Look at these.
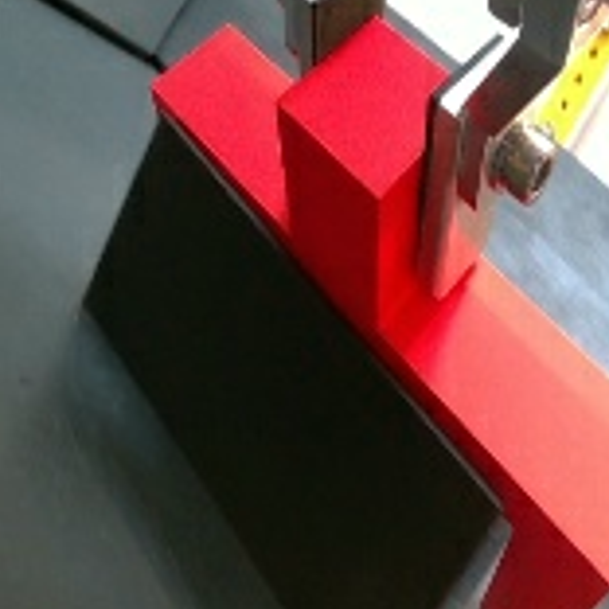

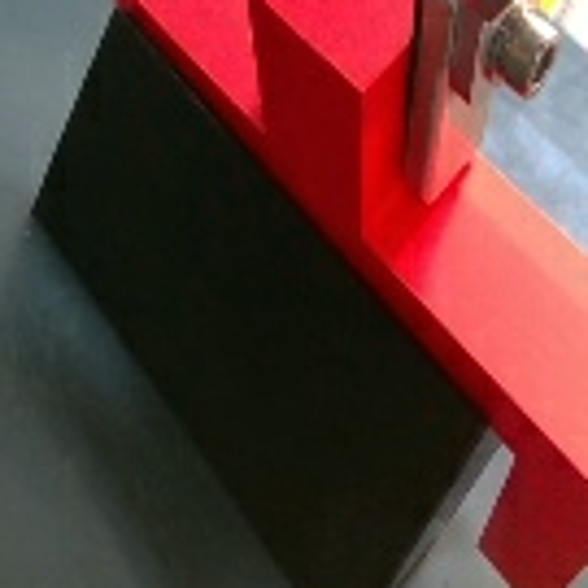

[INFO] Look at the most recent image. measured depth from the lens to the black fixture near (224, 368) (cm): 16
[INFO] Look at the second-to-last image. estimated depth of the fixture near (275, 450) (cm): 15
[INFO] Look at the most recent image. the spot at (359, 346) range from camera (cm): 14
